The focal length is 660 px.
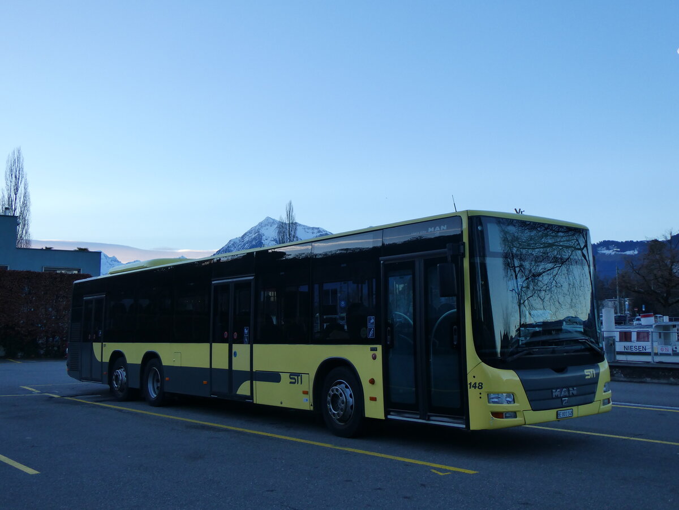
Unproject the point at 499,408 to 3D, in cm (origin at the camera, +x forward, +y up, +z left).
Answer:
(755, -177, -184)

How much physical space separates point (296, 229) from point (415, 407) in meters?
58.9

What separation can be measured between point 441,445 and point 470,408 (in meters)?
1.40

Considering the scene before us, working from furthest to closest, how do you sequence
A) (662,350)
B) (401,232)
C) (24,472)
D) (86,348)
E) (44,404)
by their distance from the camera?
(662,350)
(86,348)
(44,404)
(401,232)
(24,472)

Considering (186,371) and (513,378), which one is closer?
(513,378)

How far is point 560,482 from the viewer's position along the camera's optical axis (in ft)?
21.6

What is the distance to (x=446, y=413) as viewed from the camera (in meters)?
8.02

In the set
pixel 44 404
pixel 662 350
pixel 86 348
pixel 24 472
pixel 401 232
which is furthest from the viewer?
pixel 662 350

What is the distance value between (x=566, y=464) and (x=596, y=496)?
1.43 meters

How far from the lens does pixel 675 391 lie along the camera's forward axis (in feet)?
52.6

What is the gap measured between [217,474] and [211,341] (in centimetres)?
541

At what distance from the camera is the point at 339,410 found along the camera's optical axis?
9570mm

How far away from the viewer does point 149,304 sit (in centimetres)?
1460

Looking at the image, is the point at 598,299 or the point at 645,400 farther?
the point at 645,400

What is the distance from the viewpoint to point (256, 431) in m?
10.4

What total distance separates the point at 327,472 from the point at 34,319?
29694 millimetres

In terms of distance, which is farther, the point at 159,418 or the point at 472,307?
the point at 159,418

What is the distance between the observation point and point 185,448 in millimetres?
8898

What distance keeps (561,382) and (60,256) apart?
1645 inches

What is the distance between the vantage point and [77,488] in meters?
6.70

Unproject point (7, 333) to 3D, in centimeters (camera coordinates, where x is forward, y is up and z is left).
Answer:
(3231, -385, 1635)

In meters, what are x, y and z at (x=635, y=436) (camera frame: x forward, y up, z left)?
(9.18, -2.53, -4.13)

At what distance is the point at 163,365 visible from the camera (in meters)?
14.0
